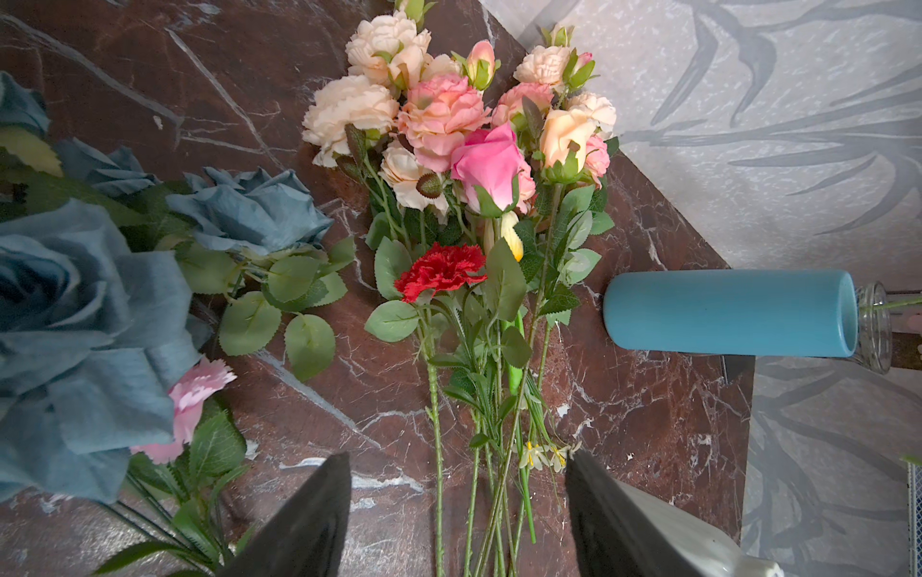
**fingertips to the red carnation under 30 centimetres? (yes/no)**
Yes.

